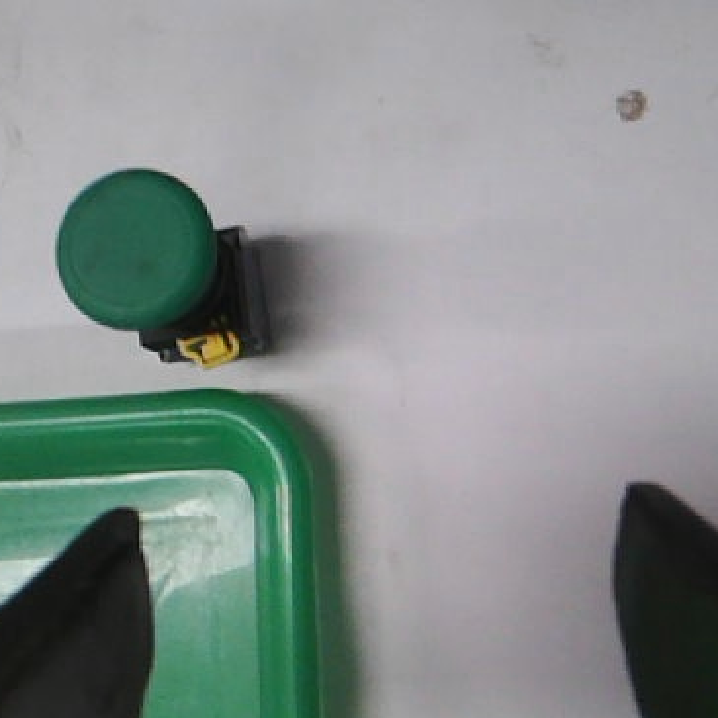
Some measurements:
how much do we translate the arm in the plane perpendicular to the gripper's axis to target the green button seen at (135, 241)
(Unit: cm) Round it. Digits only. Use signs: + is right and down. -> -6, 0
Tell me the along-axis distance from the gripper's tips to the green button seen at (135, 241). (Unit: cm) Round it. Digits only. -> 12
